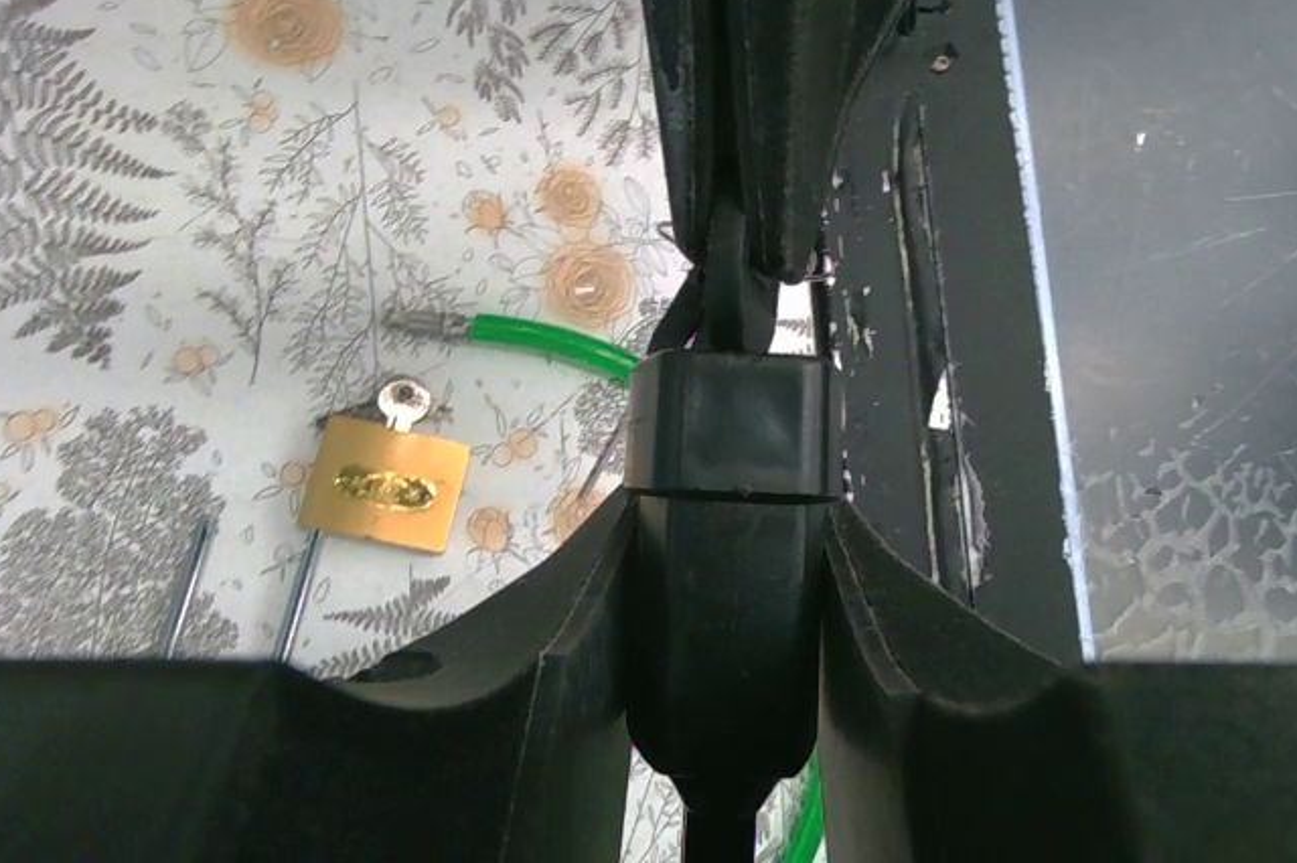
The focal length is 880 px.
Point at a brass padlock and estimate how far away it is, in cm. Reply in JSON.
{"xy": [382, 493], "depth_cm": 34.3}
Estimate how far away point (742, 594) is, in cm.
9.8
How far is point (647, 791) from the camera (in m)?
0.370
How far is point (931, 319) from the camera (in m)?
0.443
